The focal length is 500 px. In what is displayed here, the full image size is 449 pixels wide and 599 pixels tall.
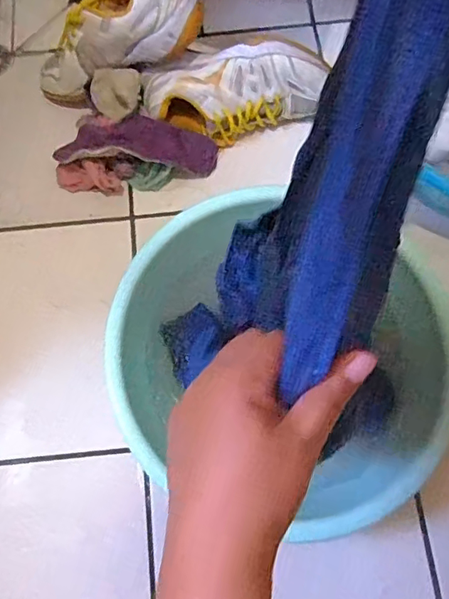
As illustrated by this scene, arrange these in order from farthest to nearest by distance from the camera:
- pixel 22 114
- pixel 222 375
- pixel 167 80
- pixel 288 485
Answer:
pixel 22 114 > pixel 167 80 > pixel 222 375 > pixel 288 485

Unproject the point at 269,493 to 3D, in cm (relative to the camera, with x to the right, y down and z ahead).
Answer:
(2.0, 9.2, 24.2)

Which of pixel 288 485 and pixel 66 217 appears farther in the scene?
pixel 66 217

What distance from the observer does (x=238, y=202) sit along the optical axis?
57.2 cm

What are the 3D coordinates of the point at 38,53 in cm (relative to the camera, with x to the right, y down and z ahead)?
(-30.3, -39.9, 78.5)

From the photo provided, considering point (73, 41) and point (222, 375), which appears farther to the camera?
point (73, 41)

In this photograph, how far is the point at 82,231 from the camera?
0.689 meters

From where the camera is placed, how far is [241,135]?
2.355ft

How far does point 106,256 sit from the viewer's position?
0.697m

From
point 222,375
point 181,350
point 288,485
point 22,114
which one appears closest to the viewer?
point 288,485

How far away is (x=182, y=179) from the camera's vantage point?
71.0 cm

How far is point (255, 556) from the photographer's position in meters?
0.236

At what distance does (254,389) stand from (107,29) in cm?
55.0

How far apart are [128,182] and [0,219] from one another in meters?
0.190

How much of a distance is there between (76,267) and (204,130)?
0.891 ft

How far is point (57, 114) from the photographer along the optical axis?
0.753 m

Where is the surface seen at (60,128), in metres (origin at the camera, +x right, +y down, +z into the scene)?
(-0.252, -0.261, 0.744)

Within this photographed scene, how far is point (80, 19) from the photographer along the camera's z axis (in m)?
0.617

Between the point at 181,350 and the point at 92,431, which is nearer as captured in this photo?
the point at 181,350

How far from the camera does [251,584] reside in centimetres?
23.1

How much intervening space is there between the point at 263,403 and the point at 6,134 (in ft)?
2.239

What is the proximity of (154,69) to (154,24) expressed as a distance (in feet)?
0.243

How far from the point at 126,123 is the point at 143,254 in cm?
21.3
